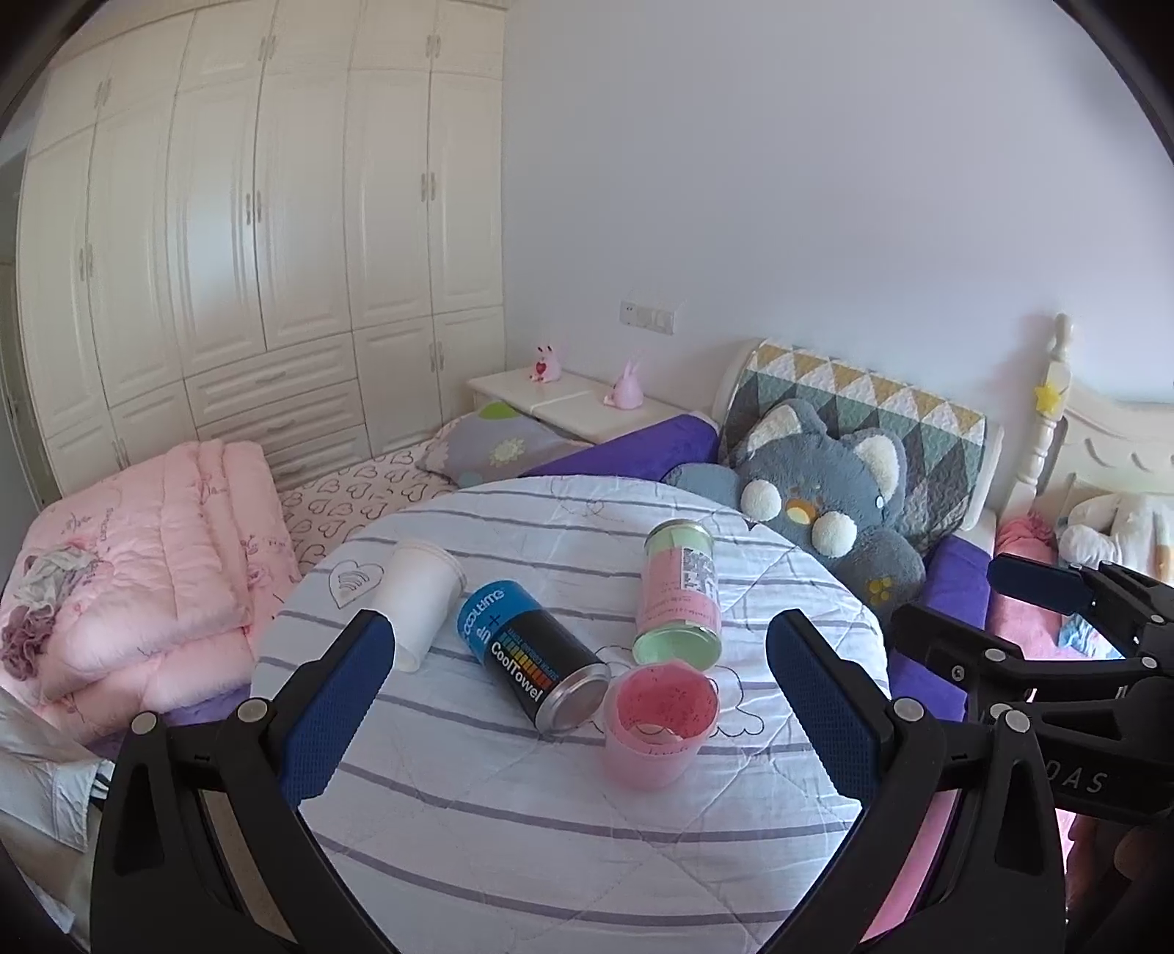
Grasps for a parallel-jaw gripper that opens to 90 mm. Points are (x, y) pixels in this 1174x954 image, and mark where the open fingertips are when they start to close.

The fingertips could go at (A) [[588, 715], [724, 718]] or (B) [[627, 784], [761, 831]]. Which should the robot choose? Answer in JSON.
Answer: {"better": "A", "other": "slips"}

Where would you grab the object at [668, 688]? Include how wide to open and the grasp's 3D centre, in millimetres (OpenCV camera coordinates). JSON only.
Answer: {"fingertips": [[587, 710], [724, 741]], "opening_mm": 88, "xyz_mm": [48, 150, 246]}

